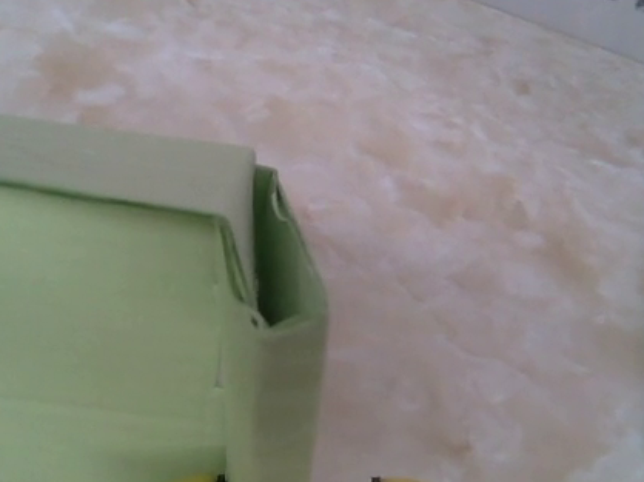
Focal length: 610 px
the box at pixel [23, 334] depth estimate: 96 millimeters.
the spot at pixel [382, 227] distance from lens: 309 millimeters.
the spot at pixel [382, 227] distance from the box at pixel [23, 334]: 228 millimeters.
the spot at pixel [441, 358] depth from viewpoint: 271 millimeters.
